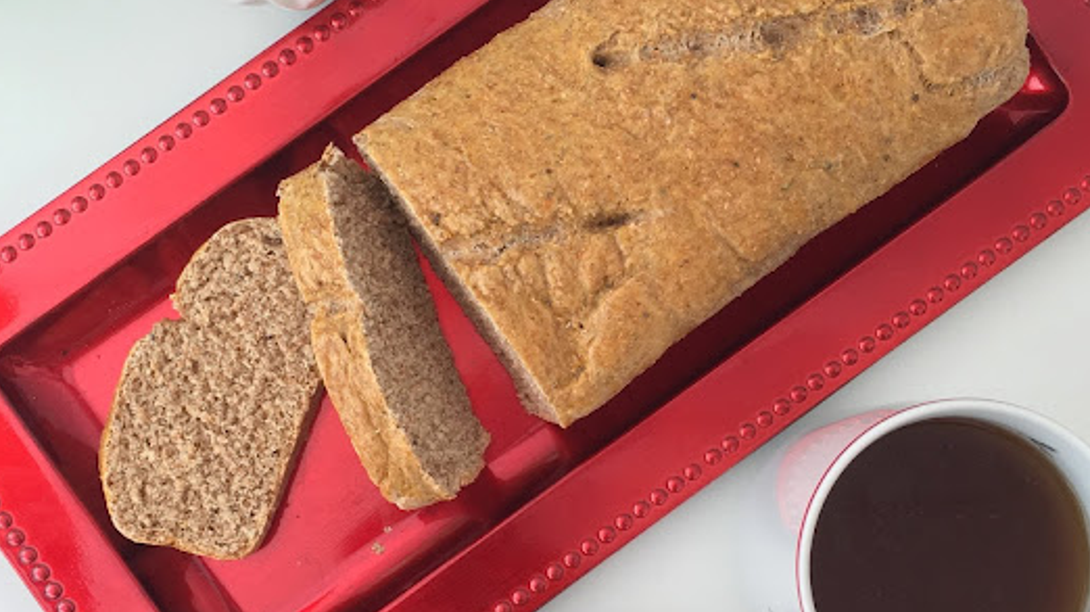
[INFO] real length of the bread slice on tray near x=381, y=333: 0.091 meters.
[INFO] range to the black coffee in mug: 0.447 meters.
